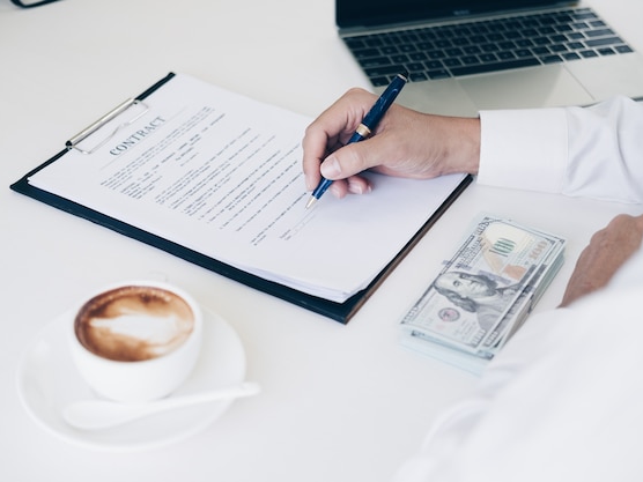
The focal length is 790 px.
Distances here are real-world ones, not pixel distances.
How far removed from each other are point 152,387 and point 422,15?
2.65 feet

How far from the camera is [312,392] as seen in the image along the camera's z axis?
2.30ft

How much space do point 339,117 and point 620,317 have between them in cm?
53

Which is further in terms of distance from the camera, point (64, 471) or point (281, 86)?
point (281, 86)

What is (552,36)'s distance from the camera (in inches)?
47.2

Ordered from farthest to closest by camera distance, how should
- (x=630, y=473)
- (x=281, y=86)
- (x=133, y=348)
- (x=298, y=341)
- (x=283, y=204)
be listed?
1. (x=281, y=86)
2. (x=283, y=204)
3. (x=298, y=341)
4. (x=133, y=348)
5. (x=630, y=473)

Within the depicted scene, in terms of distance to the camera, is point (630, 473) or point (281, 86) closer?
point (630, 473)

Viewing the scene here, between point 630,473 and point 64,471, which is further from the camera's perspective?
point 64,471

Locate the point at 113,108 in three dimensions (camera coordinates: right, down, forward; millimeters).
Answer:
(-281, -180, 1064)

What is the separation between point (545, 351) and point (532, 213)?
0.44 meters

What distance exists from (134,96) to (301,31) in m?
0.31

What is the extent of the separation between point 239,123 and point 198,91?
102mm

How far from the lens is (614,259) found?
0.76 meters

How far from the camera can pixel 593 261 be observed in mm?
771

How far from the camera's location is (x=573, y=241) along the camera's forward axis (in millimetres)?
869

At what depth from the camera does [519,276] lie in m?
0.79

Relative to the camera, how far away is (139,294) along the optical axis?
2.21 ft

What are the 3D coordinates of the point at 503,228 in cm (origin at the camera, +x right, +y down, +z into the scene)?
(20, -1, 86)

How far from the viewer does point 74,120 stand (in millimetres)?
1042

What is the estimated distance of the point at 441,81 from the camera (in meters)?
1.11

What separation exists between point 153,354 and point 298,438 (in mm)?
143

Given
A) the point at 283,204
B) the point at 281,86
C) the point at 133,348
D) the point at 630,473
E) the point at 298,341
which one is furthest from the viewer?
the point at 281,86

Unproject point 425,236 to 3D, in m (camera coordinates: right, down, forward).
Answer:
(0.11, -0.01, 0.87)
